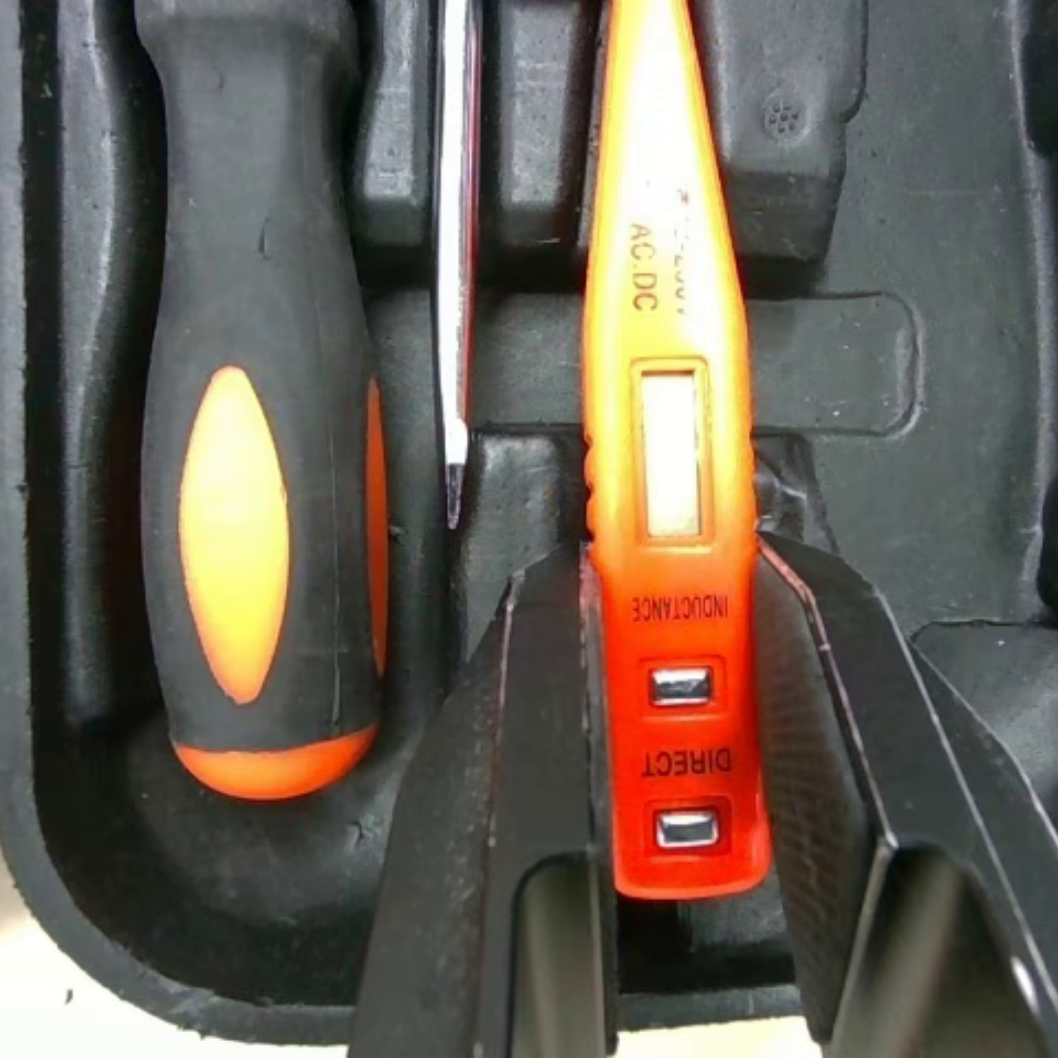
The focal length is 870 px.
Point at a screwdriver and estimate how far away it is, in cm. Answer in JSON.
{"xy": [261, 435], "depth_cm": 8.6}
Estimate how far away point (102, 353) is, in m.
0.088
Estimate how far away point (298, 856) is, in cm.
10.1
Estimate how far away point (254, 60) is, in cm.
8.6
